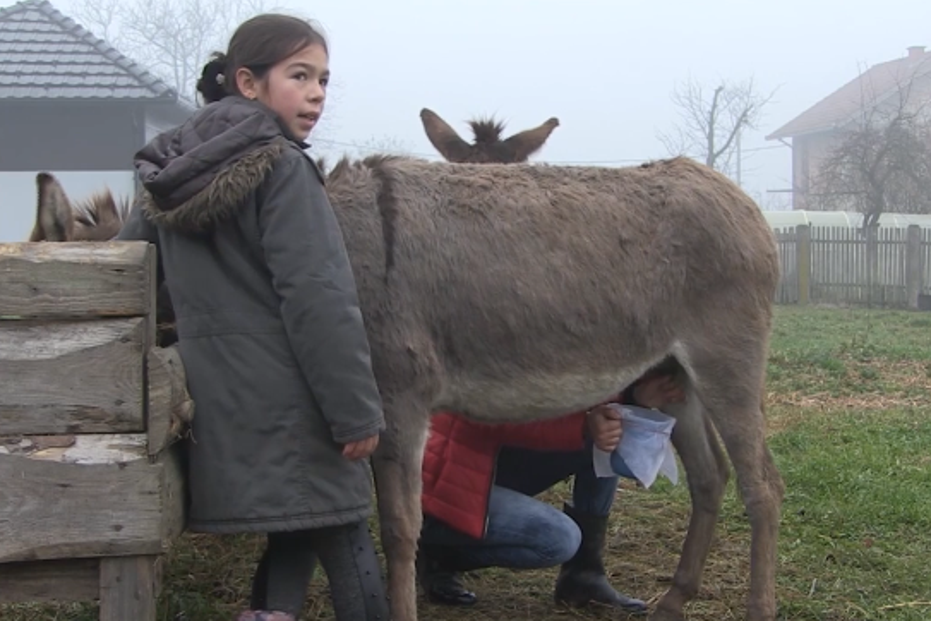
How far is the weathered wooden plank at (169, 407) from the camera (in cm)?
265.6
